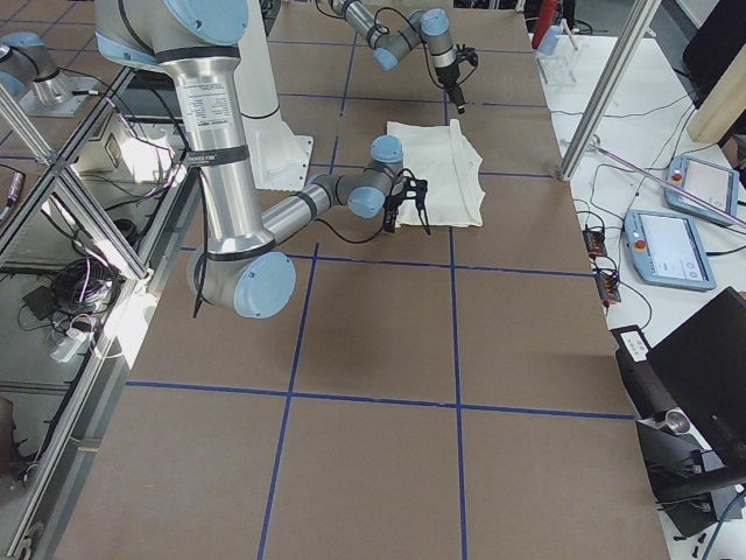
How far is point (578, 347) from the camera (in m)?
1.09
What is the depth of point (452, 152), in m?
1.50
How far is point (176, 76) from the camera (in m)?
0.61
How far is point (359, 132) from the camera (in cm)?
157.9
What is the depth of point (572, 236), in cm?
130.0
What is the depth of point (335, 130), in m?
1.58
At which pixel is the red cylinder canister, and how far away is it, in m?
(546, 16), 2.006 m
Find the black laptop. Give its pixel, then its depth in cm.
(699, 370), 87.8 cm
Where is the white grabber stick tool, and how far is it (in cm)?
(595, 142), 166.6 cm
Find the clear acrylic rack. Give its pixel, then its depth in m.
(560, 68), 1.975 m
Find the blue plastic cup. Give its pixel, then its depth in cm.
(547, 46), 196.9 cm
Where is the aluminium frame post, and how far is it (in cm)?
(639, 19), 101.3 cm
